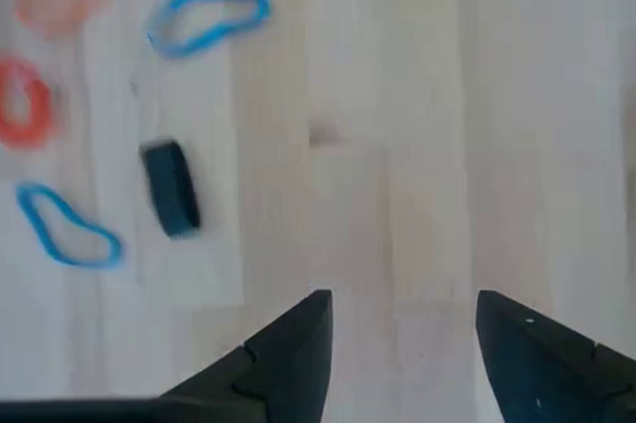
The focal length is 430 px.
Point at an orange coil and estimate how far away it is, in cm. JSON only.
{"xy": [24, 134], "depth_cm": 27.3}
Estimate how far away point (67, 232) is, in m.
0.277
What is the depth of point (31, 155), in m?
0.277
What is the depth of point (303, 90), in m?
0.265
